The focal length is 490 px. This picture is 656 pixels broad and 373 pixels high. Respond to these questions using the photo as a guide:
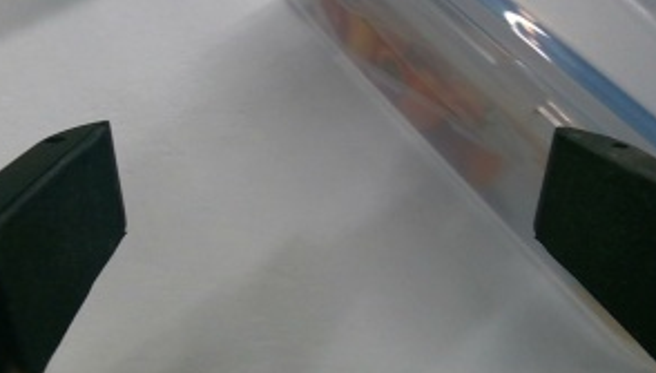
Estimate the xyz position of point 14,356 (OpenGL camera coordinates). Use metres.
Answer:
(-0.045, -0.024, -0.067)

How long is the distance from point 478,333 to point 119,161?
0.12m

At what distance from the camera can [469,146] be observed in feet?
0.51

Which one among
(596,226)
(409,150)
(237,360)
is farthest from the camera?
(409,150)

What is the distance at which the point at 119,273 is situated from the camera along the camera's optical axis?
142 millimetres

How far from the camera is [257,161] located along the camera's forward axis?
160 millimetres

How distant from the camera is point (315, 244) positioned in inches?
5.81

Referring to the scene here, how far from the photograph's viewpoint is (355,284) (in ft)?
0.47

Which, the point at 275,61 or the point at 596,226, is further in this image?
the point at 275,61

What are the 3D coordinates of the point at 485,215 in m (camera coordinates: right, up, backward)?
(0.048, -0.009, -0.153)

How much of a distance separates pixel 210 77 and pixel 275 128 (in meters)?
0.03

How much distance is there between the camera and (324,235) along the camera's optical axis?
0.15 m

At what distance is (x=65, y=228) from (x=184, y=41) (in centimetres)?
12.4

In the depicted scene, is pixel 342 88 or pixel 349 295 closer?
pixel 349 295

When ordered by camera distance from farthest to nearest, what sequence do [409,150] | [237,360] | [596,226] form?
[409,150], [237,360], [596,226]

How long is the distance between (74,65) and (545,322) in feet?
0.59

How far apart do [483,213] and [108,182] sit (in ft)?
0.36

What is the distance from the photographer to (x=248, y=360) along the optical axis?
0.13 m

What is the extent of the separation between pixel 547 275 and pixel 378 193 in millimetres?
54

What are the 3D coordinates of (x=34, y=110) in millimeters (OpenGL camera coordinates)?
(-106, 27, -167)

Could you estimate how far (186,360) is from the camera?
13.2 cm

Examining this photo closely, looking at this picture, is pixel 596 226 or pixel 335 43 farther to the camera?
pixel 335 43

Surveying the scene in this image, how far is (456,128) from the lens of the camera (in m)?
0.15
